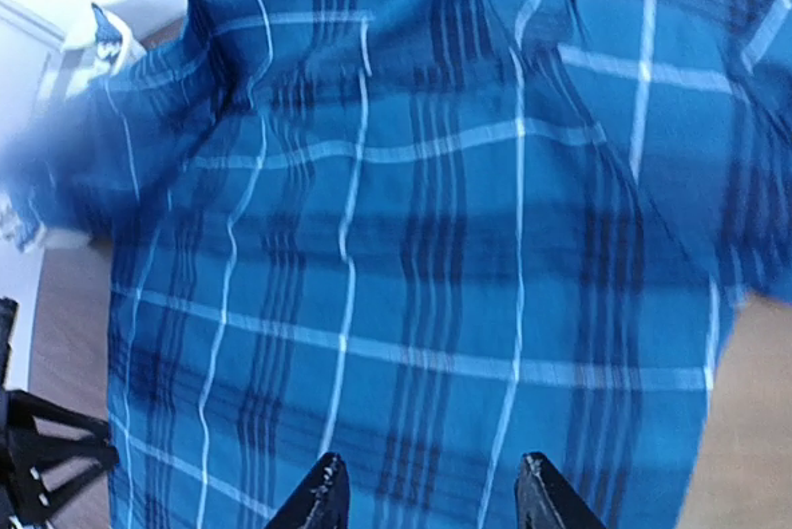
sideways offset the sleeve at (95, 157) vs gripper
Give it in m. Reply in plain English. The side-to-side move that centers the gripper on the sleeve at (95, 157) is 0.29 m left.
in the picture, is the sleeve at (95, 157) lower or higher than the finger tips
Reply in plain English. The sleeve at (95, 157) is higher in the picture.
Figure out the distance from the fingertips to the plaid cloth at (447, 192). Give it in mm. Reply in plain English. Measured at the fingertips, my distance to the plaid cloth at (447, 192) is 176 mm.
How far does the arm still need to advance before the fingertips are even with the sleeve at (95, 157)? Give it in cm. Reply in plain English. The gripper's remaining advance to be level with the sleeve at (95, 157) is 26 cm.
